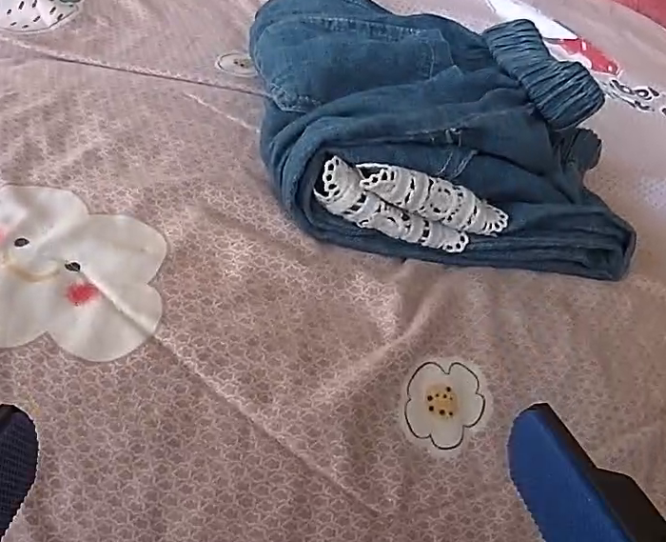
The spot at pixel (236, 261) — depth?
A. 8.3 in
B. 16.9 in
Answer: A.
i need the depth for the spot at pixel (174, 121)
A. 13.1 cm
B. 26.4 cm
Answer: B.
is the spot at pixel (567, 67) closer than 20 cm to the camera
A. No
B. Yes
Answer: A.
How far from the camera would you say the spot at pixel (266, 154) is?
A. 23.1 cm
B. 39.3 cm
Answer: A.
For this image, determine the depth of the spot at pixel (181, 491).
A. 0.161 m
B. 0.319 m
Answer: A.
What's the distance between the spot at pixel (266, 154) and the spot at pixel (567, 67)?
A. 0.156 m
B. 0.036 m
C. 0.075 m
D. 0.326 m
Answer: A.
